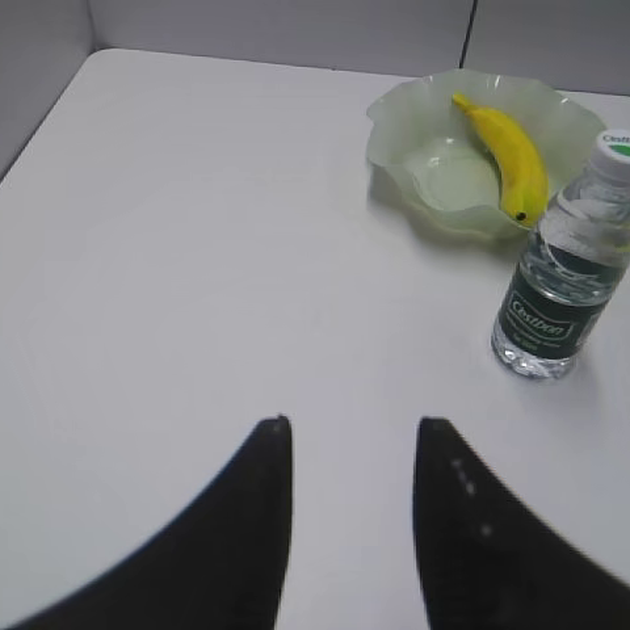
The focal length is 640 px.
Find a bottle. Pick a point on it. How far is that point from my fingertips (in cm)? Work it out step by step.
Where the fingertips would meet: at (353, 480), depth ≈ 12.0 cm
Bottle: at (567, 263), depth ≈ 36.4 cm
Ahead = object depth - fingertip depth = 36.4 - 12.0 = 24.4 cm
Right of the fingertips ≈ 12.6 cm
Down from the fingertips ≈ -5.0 cm
Distance = sqrt(ahead^2 + right^2 + down^2) = sqrt(24.4^2 + 12.6^2 + (-5.0)^2) = 27.9 cm
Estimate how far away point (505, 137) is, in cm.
56.2
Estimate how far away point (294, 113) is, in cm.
63.5
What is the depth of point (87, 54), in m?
0.679
